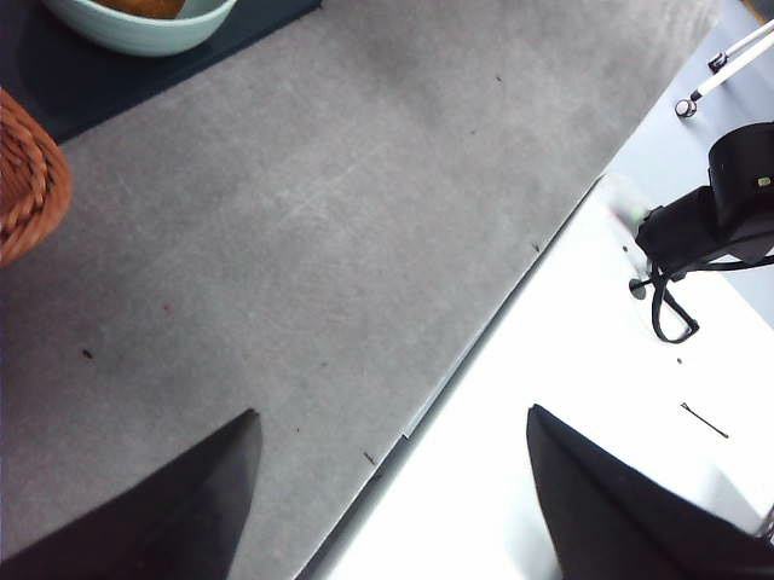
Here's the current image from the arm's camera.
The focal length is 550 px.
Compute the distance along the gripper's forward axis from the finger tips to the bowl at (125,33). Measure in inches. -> 8.0 in
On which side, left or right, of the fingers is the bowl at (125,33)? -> Left
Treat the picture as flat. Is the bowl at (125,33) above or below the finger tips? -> Above
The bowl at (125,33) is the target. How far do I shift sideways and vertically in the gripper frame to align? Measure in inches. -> Left 5.5 in, then up 3.8 in
